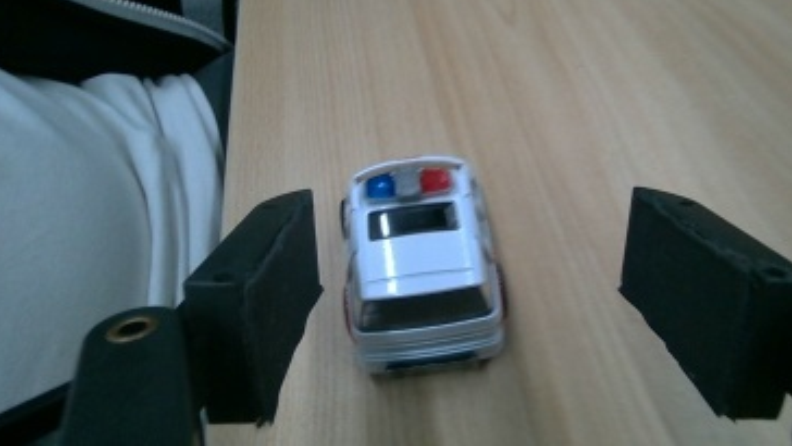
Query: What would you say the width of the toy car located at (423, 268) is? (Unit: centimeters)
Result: 3.6 centimetres
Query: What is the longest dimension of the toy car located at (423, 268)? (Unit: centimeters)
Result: 5.2 centimetres
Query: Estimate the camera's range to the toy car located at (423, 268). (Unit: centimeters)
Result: 11.2 centimetres
